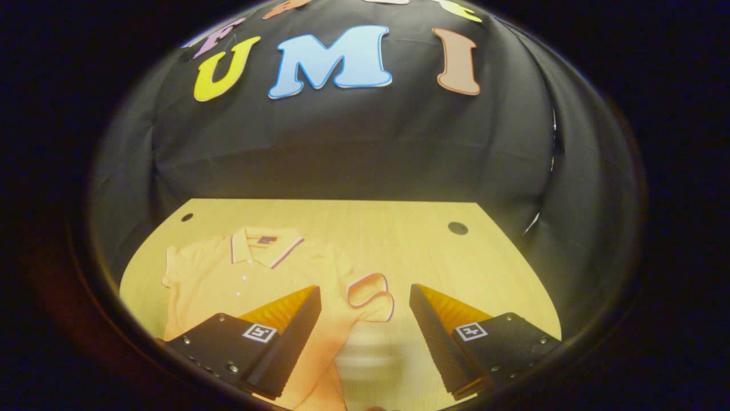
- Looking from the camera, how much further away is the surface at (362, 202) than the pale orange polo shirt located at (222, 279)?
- 29.9 cm
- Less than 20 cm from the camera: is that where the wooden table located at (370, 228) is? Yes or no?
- no
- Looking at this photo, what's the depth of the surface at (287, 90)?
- 37.8 cm
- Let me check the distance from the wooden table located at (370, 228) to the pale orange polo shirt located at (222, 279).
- 34.2 cm
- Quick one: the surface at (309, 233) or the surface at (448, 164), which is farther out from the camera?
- the surface at (448, 164)
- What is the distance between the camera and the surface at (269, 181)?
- 52.2 cm
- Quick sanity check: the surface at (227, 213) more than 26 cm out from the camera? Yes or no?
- yes
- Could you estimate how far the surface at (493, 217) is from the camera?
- 54.0 cm
